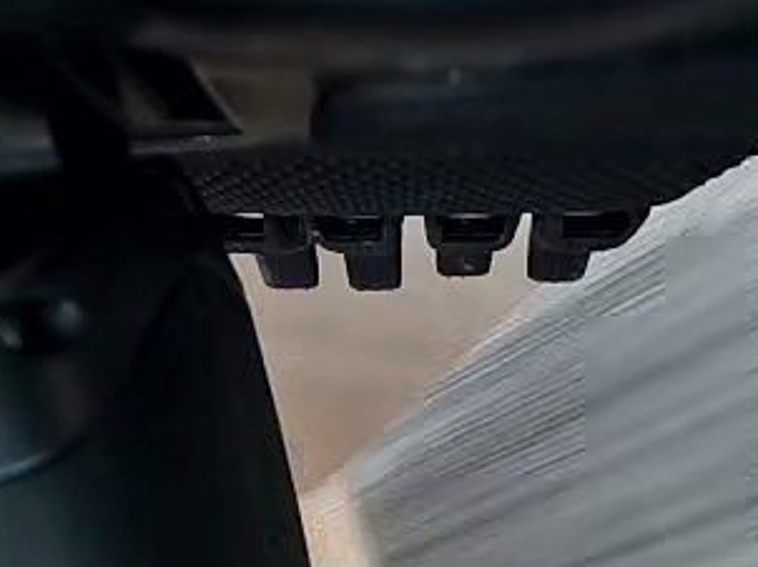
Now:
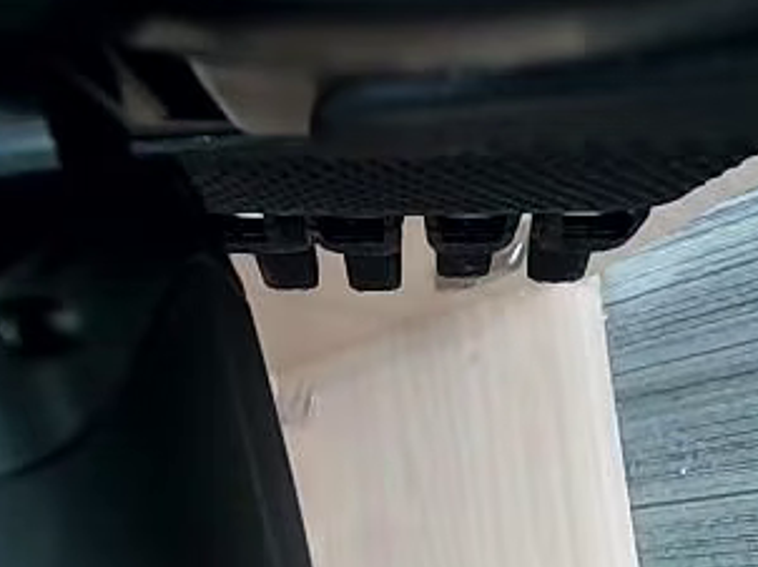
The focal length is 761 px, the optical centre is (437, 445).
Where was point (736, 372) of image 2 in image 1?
[462, 538]
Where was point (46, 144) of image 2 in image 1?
on the gripper
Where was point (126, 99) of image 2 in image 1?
on the gripper
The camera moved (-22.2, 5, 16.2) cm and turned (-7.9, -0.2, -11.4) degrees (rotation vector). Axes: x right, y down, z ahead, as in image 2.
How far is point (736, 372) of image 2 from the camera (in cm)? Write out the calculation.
Match in image 1: (462, 538)
Lens distortion: small
Without the rotation = (462, 538) rotated by (7.9, 0.2, 11.4) degrees = (456, 437)
Parallax in x = 456 − 736 = -280 px
Pixels from centre = 456 − 437 = 19 px
Depth = (focal length × move right − pixels from centre × move ahead) ÷ parallax = (761 × (-22.2) − 19 × 16.2) ÷ (-280) = (-16894.2 − 307.8) ÷ (-280) = -17202 ÷ (-280) = 61.4 cm
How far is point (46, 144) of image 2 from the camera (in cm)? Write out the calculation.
Match in image 1: it moves with the camera, so can't triangulate
Depth ≈ 4.7 cm
